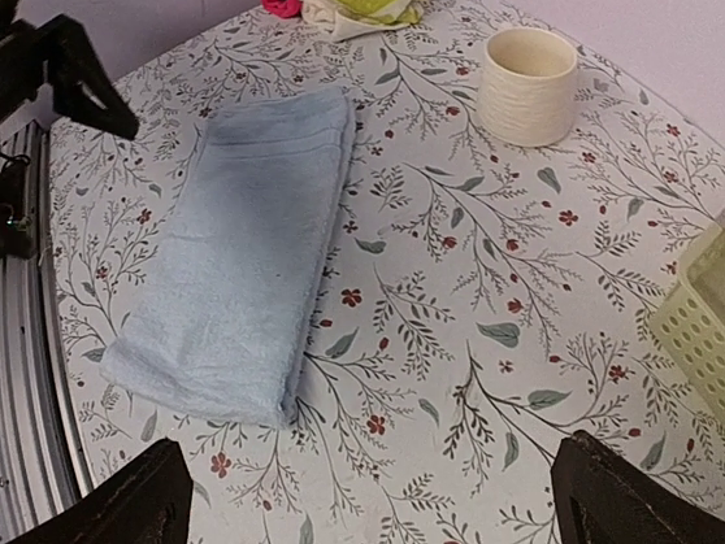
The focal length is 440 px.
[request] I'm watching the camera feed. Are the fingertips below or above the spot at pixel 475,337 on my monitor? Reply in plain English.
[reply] In the photo, the fingertips are below the spot at pixel 475,337.
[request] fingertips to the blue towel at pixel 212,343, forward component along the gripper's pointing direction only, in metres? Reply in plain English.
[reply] The remaining forward travel before the fingers are even with the blue towel at pixel 212,343 is 0.206 metres.
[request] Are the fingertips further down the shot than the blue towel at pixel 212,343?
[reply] Yes.
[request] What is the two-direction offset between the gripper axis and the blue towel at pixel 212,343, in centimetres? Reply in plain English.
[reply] In the gripper's frame, pointing the fingers straight at the blue towel at pixel 212,343 calls for a shift of 12.4 centimetres to the left and 13.0 centimetres down.
